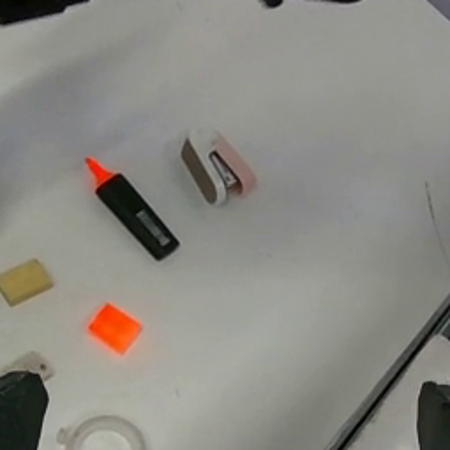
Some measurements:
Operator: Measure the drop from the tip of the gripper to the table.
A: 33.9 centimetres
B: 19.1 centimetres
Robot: A
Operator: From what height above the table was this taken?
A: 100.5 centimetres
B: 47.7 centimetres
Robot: B
